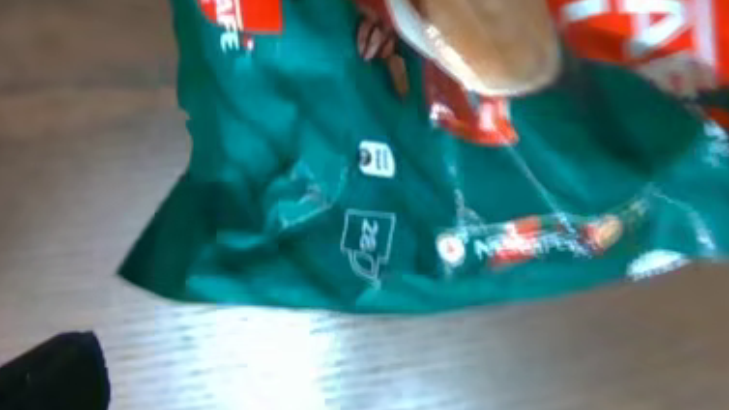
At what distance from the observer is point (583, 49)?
161 millimetres

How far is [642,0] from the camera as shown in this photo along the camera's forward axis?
6.39 inches

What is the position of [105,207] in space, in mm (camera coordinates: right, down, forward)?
(-97, 0, 255)

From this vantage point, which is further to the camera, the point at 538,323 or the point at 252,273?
the point at 538,323

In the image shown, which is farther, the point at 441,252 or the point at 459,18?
the point at 441,252

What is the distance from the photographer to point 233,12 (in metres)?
0.18

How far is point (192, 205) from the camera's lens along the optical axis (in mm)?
205

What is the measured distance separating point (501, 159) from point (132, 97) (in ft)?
0.49

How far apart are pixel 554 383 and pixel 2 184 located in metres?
0.23

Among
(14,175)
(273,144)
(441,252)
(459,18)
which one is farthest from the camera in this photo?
(14,175)

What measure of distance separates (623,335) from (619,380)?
0.070 feet

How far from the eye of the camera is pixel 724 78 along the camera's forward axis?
7.01 inches

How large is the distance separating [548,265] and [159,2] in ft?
0.53

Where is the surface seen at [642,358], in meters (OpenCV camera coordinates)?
(0.118, 0.066, 0.257)

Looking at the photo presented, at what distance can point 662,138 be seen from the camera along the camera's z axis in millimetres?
161

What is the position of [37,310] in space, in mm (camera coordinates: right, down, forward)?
(-127, 41, 272)

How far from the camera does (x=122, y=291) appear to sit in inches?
10.48

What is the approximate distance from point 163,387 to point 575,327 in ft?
0.56

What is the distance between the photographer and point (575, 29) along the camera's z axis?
0.526 feet

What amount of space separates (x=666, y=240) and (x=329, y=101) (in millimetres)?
106

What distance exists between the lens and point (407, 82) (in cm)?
15.6

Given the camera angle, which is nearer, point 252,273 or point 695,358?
point 252,273

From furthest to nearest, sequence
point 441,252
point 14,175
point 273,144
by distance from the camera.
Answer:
point 14,175 > point 273,144 > point 441,252
